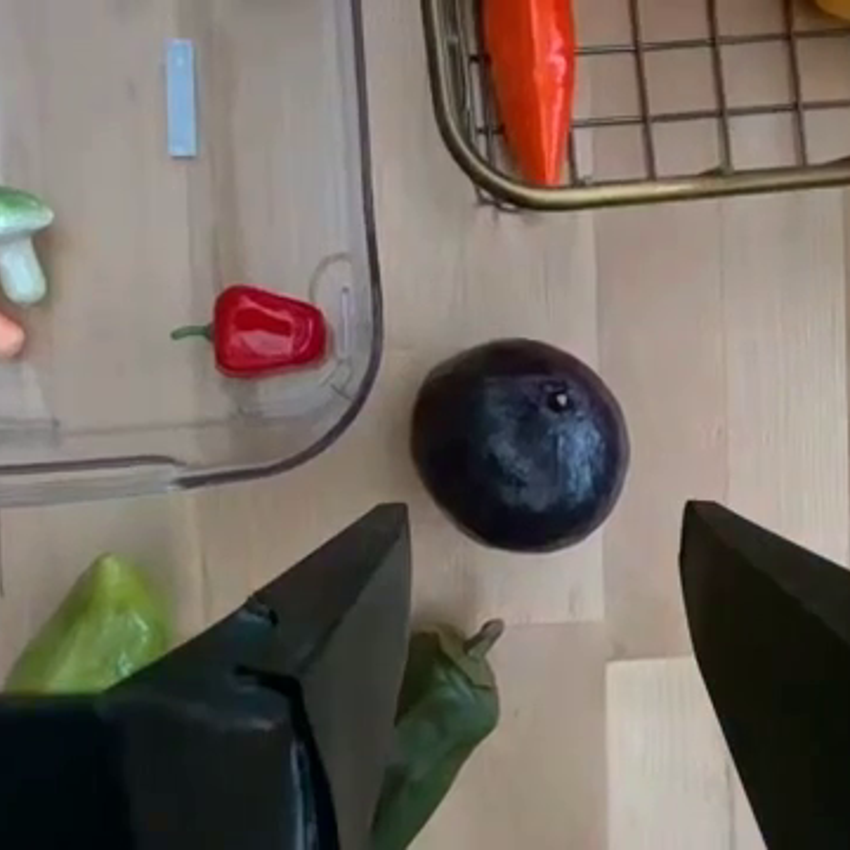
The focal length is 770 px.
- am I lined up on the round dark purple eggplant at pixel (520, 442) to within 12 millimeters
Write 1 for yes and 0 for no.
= 0
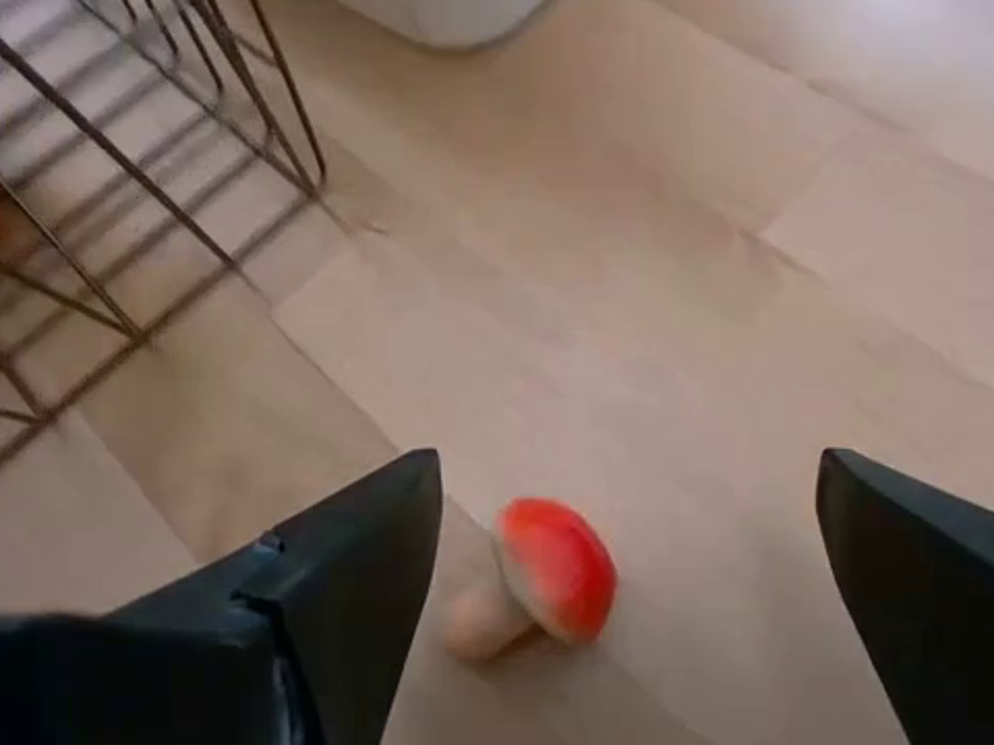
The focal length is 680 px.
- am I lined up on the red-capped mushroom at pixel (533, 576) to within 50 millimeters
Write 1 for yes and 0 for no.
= 1
